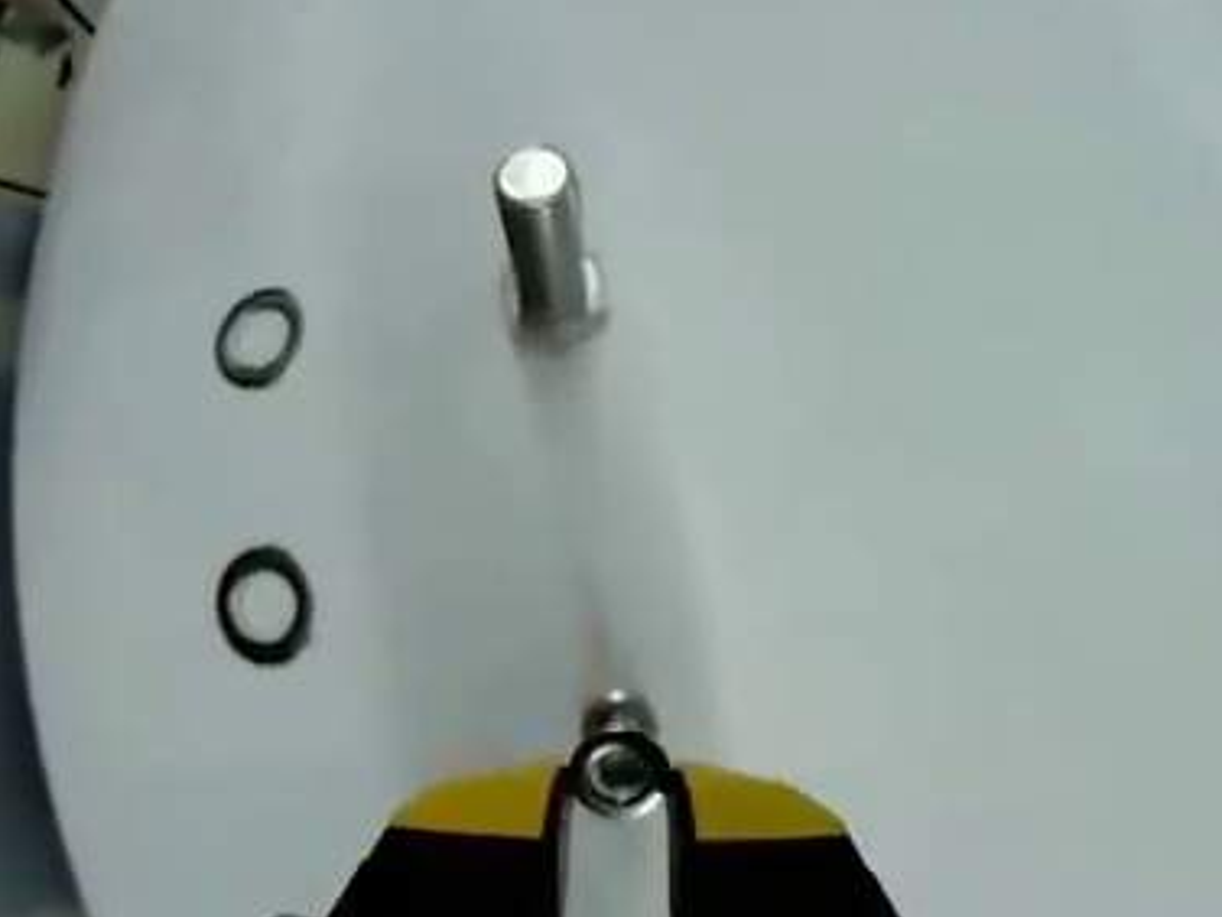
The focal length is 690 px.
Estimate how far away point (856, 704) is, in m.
0.176
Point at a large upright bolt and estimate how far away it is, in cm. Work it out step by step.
Pixel: (541, 248)
Opposite edges: (508, 254), (584, 239)
Size in the image = √((584 − 508)² + (254 − 239)²) = 77 px
True size ≈ 1.9 cm
Distance from the camera = focal length × true size / size in the image = 690 × 1.9 / 77 = 17.0 cm
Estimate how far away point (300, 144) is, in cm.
22.4
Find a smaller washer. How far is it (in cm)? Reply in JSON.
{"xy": [261, 606], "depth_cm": 18.7}
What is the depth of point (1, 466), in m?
0.201
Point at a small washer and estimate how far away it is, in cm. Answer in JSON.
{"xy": [619, 772], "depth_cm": 12.1}
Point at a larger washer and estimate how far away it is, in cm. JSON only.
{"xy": [261, 333], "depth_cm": 20.7}
